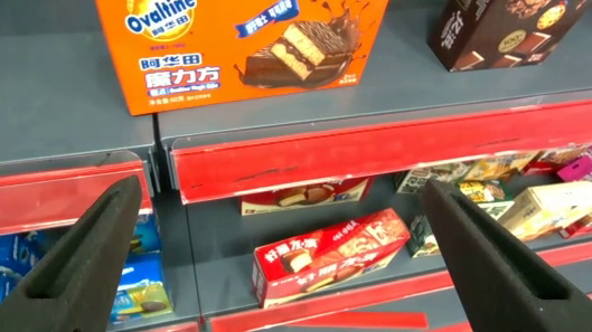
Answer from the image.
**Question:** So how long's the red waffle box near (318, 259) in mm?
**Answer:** 257 mm.

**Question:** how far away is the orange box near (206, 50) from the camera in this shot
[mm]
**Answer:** 229 mm.

